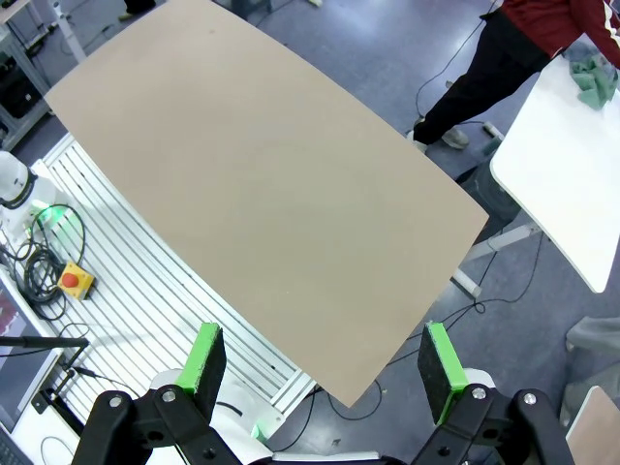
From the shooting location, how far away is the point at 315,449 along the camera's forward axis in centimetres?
146.6

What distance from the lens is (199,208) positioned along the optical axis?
29.78 inches

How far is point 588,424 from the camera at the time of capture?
32.88 inches

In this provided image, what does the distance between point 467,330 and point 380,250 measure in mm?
1206

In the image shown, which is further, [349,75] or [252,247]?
[349,75]

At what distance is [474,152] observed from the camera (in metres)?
1.974

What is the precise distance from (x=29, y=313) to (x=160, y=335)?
387 millimetres

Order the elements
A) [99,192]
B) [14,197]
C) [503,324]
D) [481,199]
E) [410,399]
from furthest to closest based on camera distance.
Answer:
[503,324]
[410,399]
[481,199]
[99,192]
[14,197]

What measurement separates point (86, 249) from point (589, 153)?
1.717m

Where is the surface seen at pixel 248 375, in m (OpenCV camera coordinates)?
(-0.154, 0.332, 0.810)

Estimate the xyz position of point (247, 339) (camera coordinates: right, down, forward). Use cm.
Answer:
(-15.6, 24.5, 83.1)

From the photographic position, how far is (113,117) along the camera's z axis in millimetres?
783

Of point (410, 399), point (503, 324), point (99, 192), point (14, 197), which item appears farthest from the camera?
point (503, 324)

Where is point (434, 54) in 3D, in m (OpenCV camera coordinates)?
(0.863, -1.297, 2.131)

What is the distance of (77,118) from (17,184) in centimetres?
24.2

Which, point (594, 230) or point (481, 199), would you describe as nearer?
point (594, 230)

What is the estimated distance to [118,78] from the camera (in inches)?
32.06

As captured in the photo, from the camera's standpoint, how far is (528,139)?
95.7 cm

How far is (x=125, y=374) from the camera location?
77.0 centimetres

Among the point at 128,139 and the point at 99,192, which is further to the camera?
the point at 99,192

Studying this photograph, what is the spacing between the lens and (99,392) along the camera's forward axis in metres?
0.745

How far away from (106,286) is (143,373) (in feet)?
0.817

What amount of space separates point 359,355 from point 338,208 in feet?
1.080
